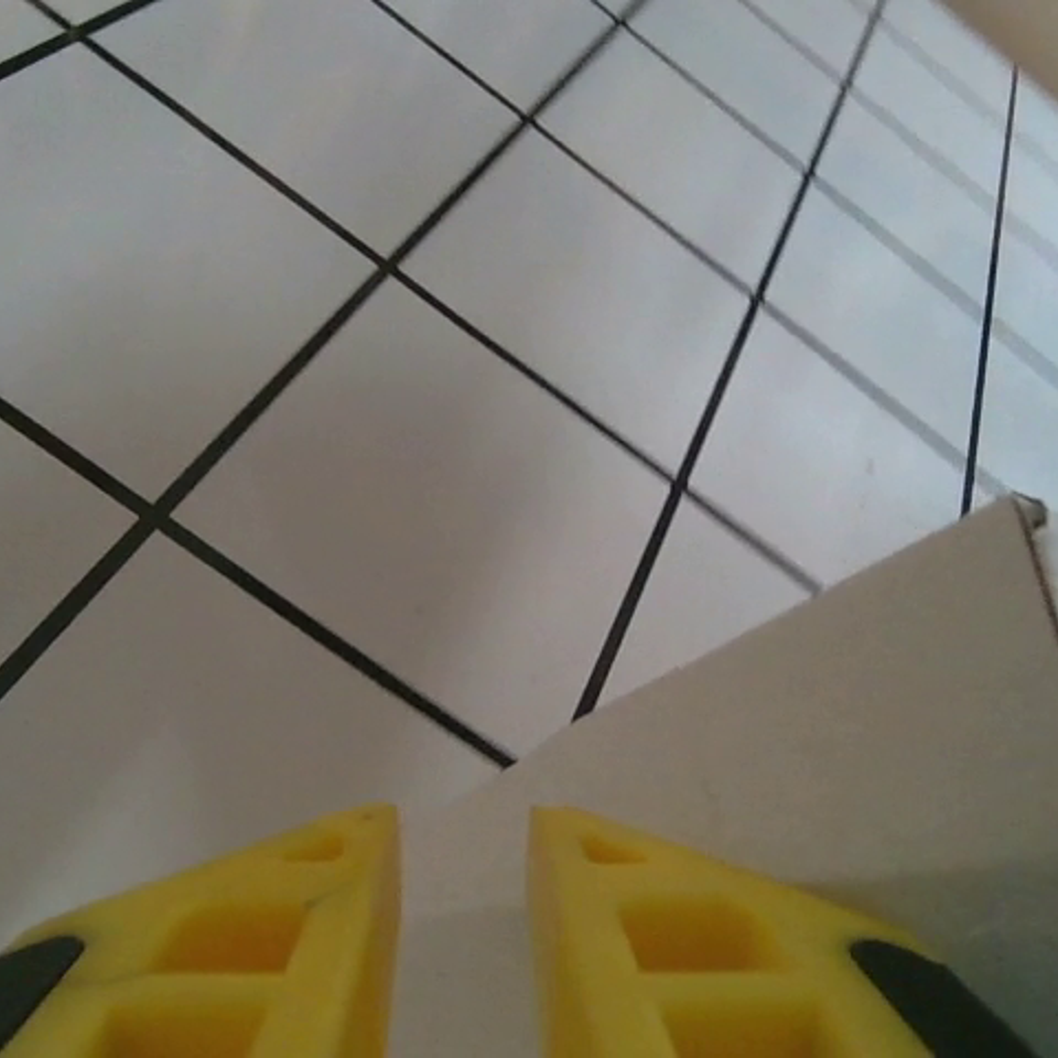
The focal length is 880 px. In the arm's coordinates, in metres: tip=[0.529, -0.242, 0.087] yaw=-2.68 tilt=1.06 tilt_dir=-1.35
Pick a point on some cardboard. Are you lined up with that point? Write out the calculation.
Cardboard: at (979, 825)
Where the gripper would land if lowered vertically: (293, 933)
Error right in the picture ~ 0.018 m
Error up in the picture ~ -0.006 m, ignoring height (the point only appears above the landing spot because of the viewpoint)
Picture right, in the arm's axes = (cos(yaw), sin(yaw)) = (cos(-2.68), sin(-2.68)) = (-0.895, -0.445)
Picture up, in the arm's axes = (-sin(yaw), cos(yaw)) = (0.445, -0.895)
Move = error right * picture right + error up * picture up = 0.018 * (-0.895, -0.445) + (-0.006) * (0.445, -0.895) = (-0.019, -0.003) m
New position = tip + move = (0.529, -0.242) + (-0.019, -0.003) = (0.510, -0.245) m
Distance to move = sqrt((-0.019)**2 + (-0.003)**2) = 0.019 m
Lined up (within 0.02 m)? 0.019 < 0.02, so yes
